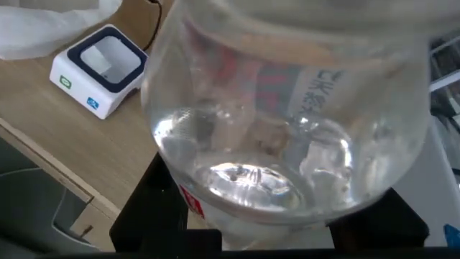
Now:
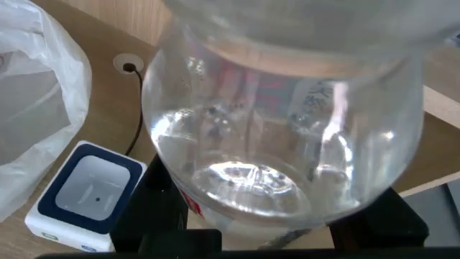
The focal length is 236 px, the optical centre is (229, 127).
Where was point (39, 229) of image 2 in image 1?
[61, 69]
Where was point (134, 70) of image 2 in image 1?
[157, 2]
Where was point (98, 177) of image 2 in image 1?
[115, 54]
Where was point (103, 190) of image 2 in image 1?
[117, 64]
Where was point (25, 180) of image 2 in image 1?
[64, 29]
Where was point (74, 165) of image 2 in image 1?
[100, 38]
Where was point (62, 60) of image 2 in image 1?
out of view
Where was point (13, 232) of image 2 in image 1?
[33, 72]
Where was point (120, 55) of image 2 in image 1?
out of view
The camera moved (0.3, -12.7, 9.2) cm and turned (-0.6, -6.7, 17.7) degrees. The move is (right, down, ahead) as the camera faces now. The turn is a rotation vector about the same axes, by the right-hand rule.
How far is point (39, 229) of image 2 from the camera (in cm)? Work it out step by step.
Same point in image 1: (61, 69)
Lens distortion: small
Without the rotation = (61, 69) rotated by (0.6, 6.7, -17.7) degrees = (90, 117)
Shift in y = 117 - 229 = -112 px
Pixels from centre = 117 - 127 = -10 px
Depth = (focal length × move down - pixels from centre × move ahead) / shift = (236 × (-12.7) - (-10) × 9.2) / (-112) = (-2997.2 - (-92)) / (-112) = -2905.2 / (-112) = 25.9 cm
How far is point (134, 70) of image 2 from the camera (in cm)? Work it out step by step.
Same point in image 1: (157, 2)
Lens distortion: small
Without the rotation = (157, 2) rotated by (0.6, 6.7, -17.7) degrees = (152, 26)
Shift in y = 26 - 70 = -44 px
Pixels from centre = 26 - 127 = -101 px
Depth = (focal length × move down - pixels from centre × move ahead) / shift = (236 × (-12.7) - (-101) × 9.2) / (-44) = (-2997.2 - (-929.2)) / (-44) = -2068 / (-44) = 47.0 cm
